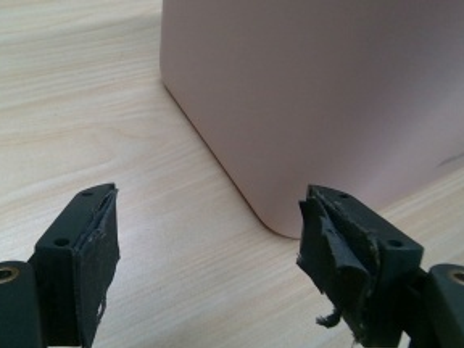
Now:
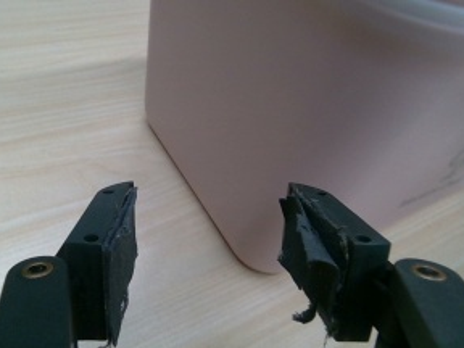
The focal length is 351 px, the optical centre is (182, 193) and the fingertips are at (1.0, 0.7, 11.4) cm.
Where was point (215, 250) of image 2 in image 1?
[238, 215]
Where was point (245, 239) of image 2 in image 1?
[270, 204]
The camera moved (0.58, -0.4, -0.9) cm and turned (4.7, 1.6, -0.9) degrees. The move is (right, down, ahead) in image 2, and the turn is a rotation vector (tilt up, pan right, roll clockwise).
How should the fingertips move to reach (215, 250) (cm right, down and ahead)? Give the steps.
Match in image 1: (238, 215)
Lens distortion: small
With the camera's turn undone = (238, 215) rotated by (-4.7, -1.6, 0.9) degrees = (228, 245)
Shift in x = 228 - 215 = 13 px
Pixels from centre = 228 - 182 = 46 px
Depth = (focal length * move right - pixels from centre * move ahead) / shift = (351 * 0.58 - 46 * (-0.9)) / 13 = (203.58 - (-41.4)) / 13 = 244.98 / 13 = 18.8 cm
Right of the camera = (x - centre x) * depth / focal length = (215 - 182) * 18.8 / 351 = 1.8 cm
Down from the camera = (y - centre y) * depth / focal length = (250 - 193) * 18.8 / 351 = 3.1 cm
Offset = (right, down, depth) - fingertips = (1.8, 3.1, 18.8) - (1.0, 0.7, 11.4) = (0.8, 2.4, 7.4) cm
Would the fingertips close on that exact spot? no
